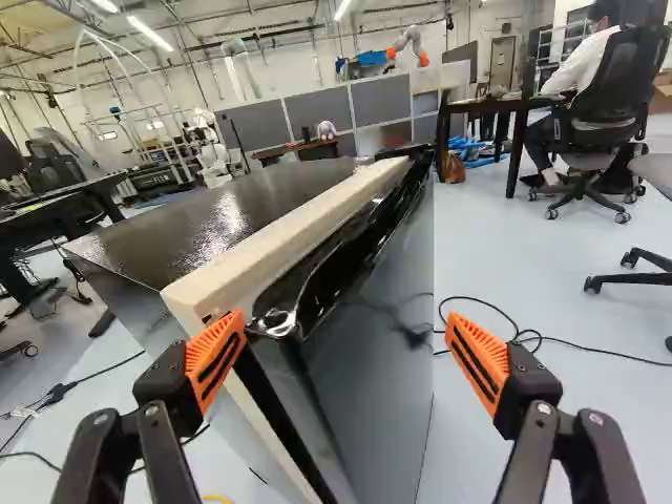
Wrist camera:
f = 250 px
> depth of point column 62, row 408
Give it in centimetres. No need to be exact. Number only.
108
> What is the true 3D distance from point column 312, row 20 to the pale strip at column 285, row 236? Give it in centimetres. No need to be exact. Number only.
788
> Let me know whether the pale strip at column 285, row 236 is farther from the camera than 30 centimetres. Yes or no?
no
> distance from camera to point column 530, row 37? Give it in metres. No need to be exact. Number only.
6.01
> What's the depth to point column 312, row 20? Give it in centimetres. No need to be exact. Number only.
573
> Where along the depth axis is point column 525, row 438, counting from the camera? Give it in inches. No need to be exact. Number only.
4
